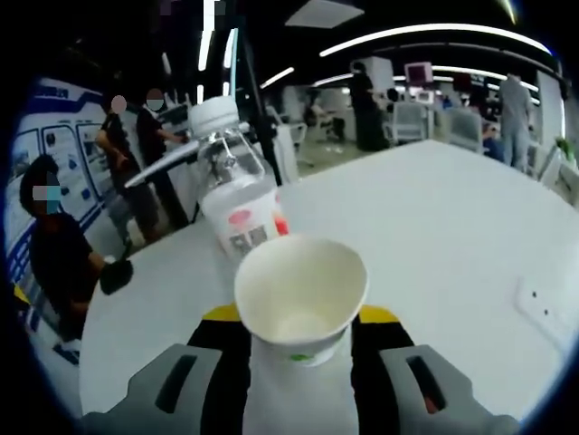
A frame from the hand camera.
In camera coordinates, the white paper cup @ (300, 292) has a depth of 0.121 meters.
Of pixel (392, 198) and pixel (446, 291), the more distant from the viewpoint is pixel (392, 198).
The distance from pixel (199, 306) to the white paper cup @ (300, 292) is 0.138 meters.
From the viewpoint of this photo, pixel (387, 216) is 0.257 meters away.
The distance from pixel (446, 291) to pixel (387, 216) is 0.143 meters.
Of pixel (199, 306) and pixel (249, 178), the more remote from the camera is pixel (199, 306).
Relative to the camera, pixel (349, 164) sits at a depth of 0.464 meters.
